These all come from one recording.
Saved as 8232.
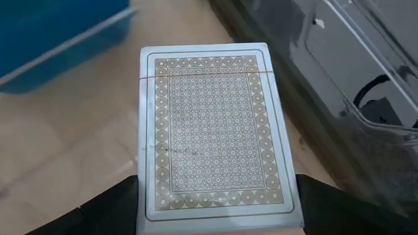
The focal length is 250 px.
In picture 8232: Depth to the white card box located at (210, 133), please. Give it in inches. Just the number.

4.2

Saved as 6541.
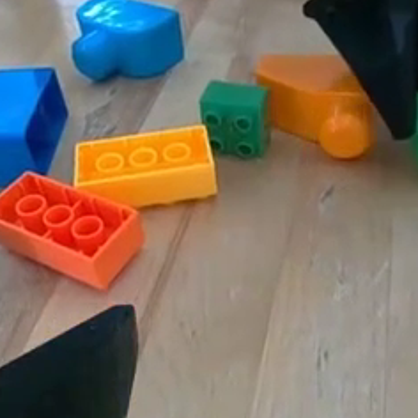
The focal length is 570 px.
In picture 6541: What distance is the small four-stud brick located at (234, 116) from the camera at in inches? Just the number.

11.2

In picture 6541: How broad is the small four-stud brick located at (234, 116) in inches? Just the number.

1.3

